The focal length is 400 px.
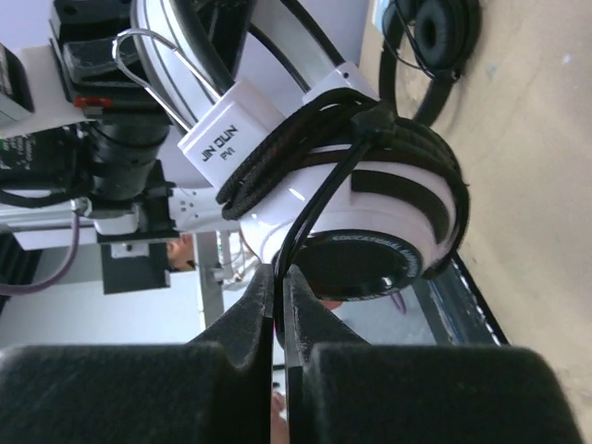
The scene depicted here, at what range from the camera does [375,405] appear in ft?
0.102

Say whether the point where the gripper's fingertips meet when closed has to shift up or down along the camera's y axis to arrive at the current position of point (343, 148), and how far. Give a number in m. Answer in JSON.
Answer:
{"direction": "up", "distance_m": 0.046}

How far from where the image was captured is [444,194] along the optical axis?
0.164 meters

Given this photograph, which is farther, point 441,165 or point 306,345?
point 441,165

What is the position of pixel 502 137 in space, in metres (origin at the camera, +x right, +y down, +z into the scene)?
(0.186, -0.076, 0.368)

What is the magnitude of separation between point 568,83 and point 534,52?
45 millimetres

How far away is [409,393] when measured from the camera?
0.032m

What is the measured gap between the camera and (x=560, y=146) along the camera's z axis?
30.5 cm

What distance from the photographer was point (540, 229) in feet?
1.093

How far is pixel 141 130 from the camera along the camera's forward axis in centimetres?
27.2

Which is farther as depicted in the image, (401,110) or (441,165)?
(401,110)

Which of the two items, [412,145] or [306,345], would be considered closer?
[306,345]

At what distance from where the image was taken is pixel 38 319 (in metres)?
3.111

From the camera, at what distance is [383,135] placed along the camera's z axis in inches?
5.92

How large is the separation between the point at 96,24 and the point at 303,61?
129 mm

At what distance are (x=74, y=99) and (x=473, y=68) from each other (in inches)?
13.97

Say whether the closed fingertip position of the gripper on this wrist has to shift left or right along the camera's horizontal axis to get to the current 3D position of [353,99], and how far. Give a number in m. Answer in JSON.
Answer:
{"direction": "right", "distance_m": 0.030}

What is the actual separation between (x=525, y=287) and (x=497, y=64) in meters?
0.200

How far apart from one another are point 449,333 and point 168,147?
623mm

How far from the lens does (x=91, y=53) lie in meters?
0.220

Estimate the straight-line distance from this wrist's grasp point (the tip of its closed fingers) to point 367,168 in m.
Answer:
0.050

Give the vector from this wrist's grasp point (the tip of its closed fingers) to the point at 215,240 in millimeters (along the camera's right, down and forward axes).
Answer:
(-272, 44, 1221)

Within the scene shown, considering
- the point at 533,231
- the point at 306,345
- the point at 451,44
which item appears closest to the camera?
the point at 306,345

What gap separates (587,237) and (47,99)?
1.198 feet

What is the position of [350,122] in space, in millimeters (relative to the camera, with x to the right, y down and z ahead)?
(21, -39, 158)

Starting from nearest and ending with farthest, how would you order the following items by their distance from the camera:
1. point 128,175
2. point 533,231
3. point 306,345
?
point 306,345 → point 128,175 → point 533,231

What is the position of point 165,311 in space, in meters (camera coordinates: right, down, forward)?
(-1.015, 0.691, 3.063)
